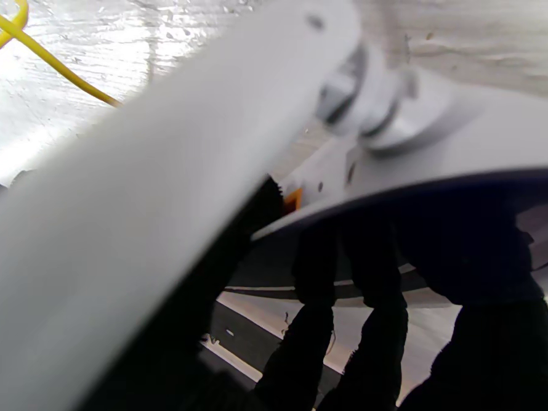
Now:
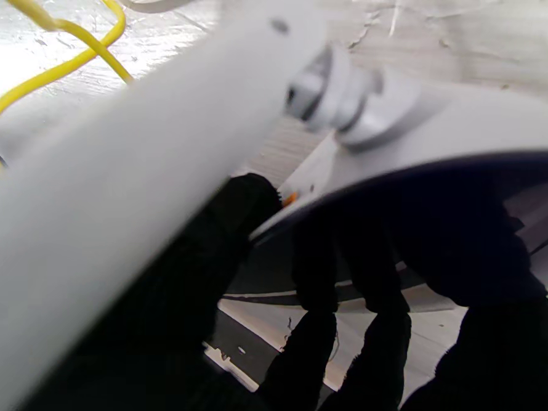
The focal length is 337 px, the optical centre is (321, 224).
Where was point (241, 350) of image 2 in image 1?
[229, 332]
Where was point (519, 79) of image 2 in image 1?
[443, 22]
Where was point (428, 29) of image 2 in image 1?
out of view
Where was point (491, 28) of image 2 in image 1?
out of view
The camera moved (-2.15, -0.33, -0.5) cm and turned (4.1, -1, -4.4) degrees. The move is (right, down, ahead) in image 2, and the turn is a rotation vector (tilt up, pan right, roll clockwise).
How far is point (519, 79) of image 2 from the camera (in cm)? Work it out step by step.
Match in image 1: (443, 22)
Lens distortion: small
Corrected for the turn = (443, 22) rotated by (-4.1, 1, 4.4) degrees = (459, 62)
Shift in x = 459 − 519 = -60 px
Pixels from centre = 459 − 321 = 138 px
Depth = (focal length × move right − pixels from centre × move ahead) / shift = (337 × (-2.15) − 138 × (-0.5)) / (-60) = (-724.55 − (-69)) / (-60) = -655.55 / (-60) = 10.9 cm
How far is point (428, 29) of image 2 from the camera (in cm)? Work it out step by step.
Match in image 1: out of view, so can't triangulate
Depth by eye ≈ 11.4 cm
